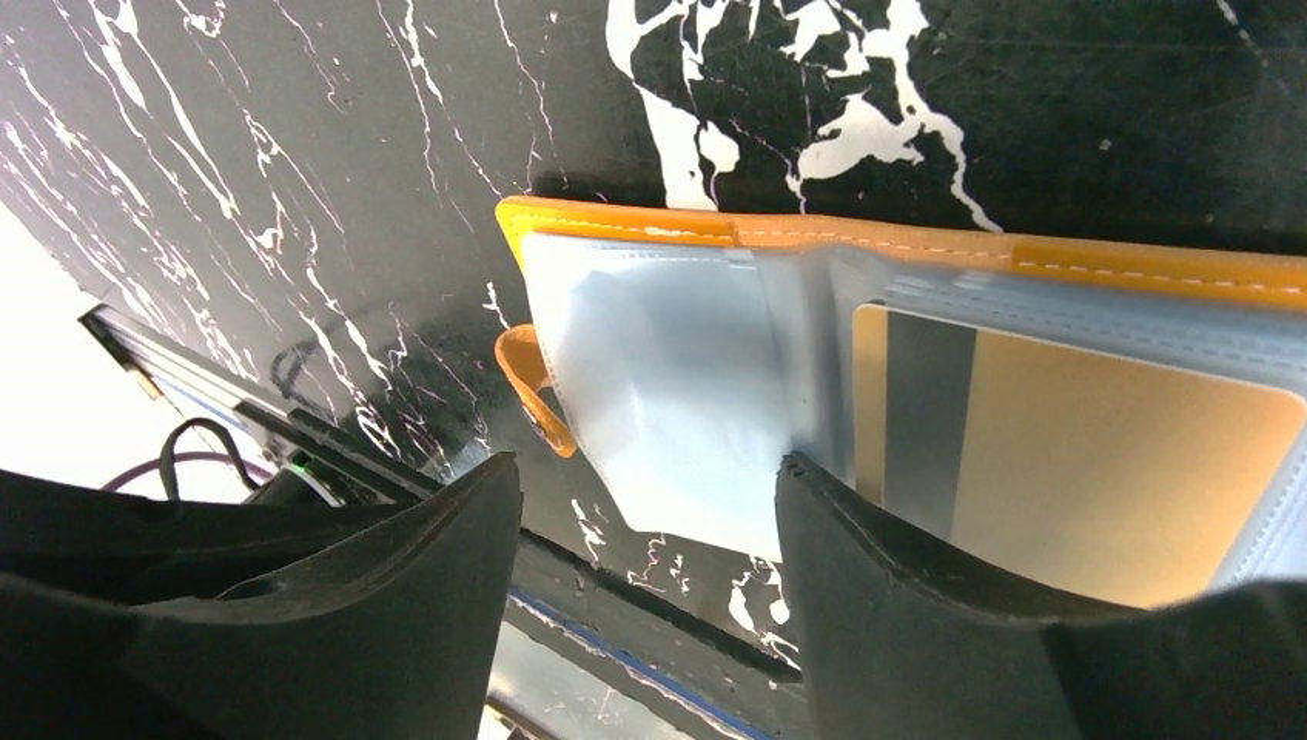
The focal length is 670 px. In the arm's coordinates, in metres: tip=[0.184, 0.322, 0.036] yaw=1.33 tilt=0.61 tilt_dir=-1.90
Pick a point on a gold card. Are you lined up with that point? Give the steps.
Gold card: at (1079, 463)
Where the gripper would land if lowered vertically: (672, 431)
Offset right in the picture: about 0.070 m
Offset up in the picture: about 0.044 m, after correcting for the viewing angle (in raw pixels, the point is below the landing spot)
Picture right, in the arm's axes = (cos(yaw), sin(yaw)) = (cos(1.33), sin(1.33)) = (0.238, 0.971)
Picture up, in the arm's axes = (-sin(yaw), cos(yaw)) = (-0.971, 0.238)
Move = offset right * picture right + offset up * picture up = 0.070 * (0.238, 0.971) + 0.044 * (-0.971, 0.238) = (-0.026, 0.078) m
Goal = tip + move = (0.184, 0.322) + (-0.026, 0.078) = (0.158, 0.400) m
Length of the move = sqrt((-0.026)^2 + 0.078^2) = 0.082 m
Lined up (within 0.02 m)? 0.082 >= 0.02, so no
